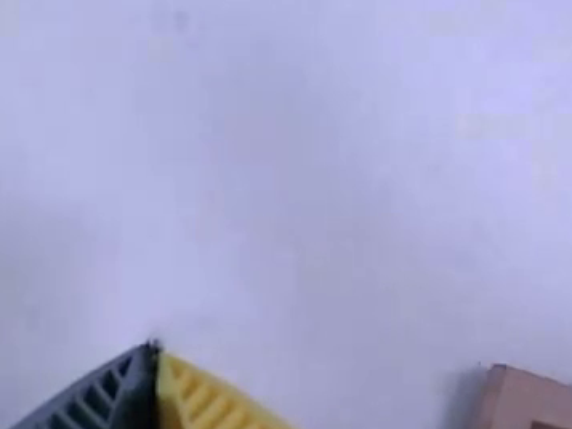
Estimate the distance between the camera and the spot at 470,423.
About 17.0 cm
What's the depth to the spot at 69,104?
About 16.8 cm
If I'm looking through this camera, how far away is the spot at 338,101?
About 18.1 cm
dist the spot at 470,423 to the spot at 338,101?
About 8.1 cm
